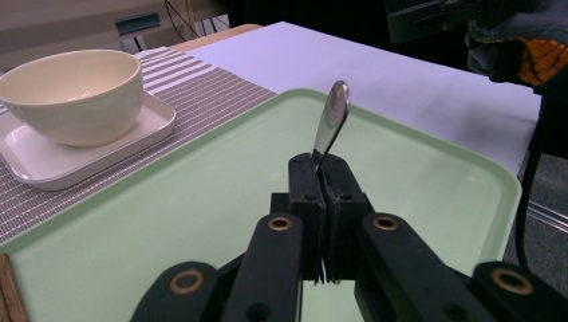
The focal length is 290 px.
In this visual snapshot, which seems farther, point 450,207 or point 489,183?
point 489,183

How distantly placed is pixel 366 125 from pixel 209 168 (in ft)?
0.601

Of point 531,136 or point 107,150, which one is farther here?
point 531,136

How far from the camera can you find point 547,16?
0.239 metres

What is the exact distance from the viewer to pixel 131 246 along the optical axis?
0.211 meters

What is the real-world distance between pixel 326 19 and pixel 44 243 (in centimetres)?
130.5

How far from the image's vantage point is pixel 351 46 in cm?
54.2

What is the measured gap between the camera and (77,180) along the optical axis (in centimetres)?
25.8

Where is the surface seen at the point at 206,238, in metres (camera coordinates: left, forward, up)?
(0.058, 0.218, -0.058)

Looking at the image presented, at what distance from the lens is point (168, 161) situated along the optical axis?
27.3 cm

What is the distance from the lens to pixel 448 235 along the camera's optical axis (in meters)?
0.223

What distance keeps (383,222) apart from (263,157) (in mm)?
223

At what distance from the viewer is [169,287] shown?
5.5 cm

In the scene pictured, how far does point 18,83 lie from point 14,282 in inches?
7.67

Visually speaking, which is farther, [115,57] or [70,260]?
[115,57]

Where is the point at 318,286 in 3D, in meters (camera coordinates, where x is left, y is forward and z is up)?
(-0.022, 0.192, -0.083)

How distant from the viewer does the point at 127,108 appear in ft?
0.927
